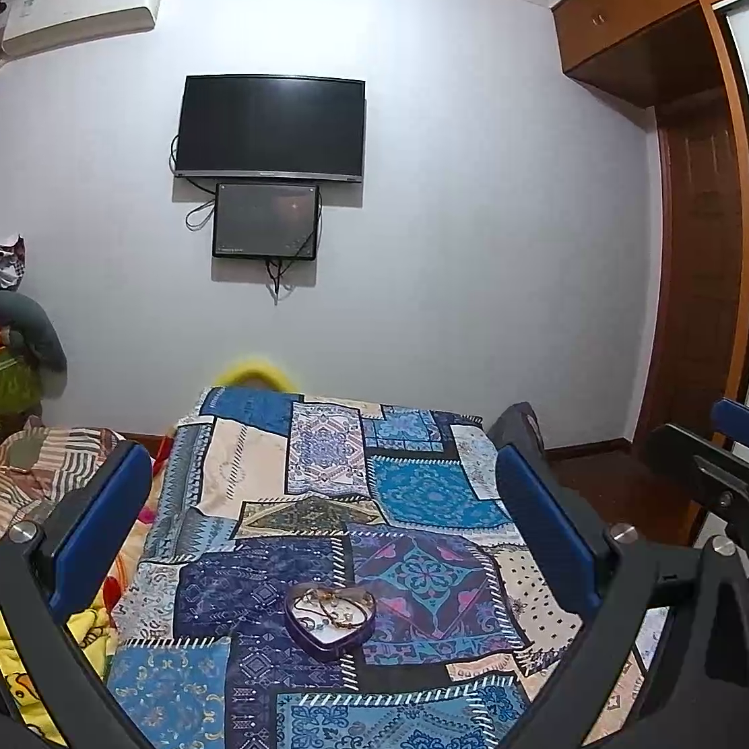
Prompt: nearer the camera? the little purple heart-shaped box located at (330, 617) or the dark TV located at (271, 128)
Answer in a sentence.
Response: The little purple heart-shaped box located at (330, 617) and the dark TV located at (271, 128) differ in depth, and the closer of them is the little purple heart-shaped box.

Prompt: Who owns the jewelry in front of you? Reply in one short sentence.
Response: I can't tell from the photo who owns it.

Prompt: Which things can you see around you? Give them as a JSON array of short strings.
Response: ["large wall-mounted screen", "smaller wall-mounted screen", "black cables", "air conditioner", "patchwork-patterned cloth", "heart-shaped box", "brown wooden cabinet", "striped fabric", "yellow fabric", "blue and black gripper fingers"]

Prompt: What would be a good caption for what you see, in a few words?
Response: Heart-shaped box on a patchwork-patterned cloth

